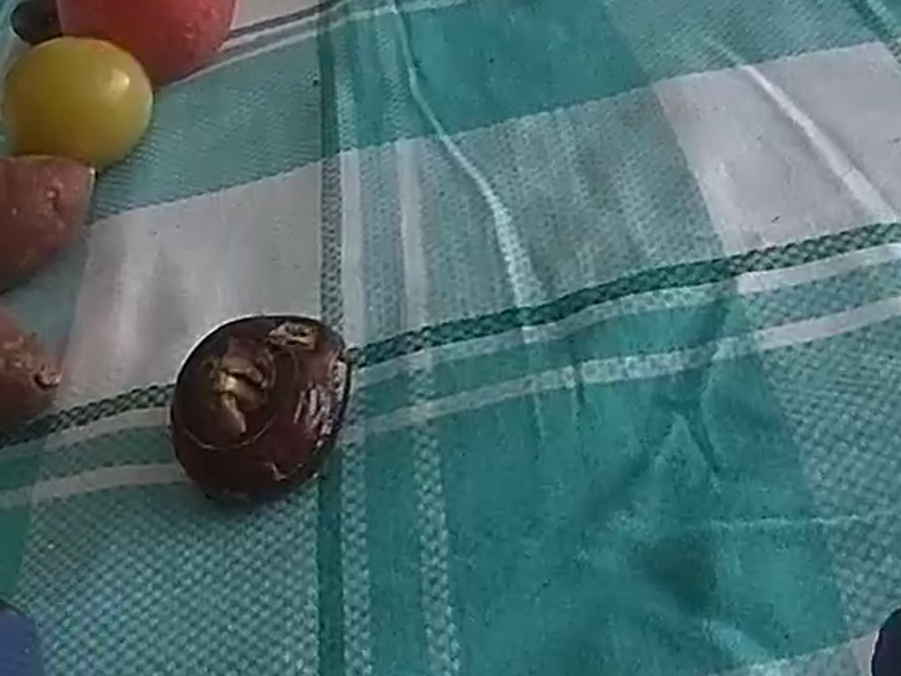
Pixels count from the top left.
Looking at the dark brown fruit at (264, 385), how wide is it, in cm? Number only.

3.9

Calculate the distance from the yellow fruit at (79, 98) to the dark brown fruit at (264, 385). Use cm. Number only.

13.8

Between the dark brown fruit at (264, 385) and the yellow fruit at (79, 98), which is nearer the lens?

dark brown fruit

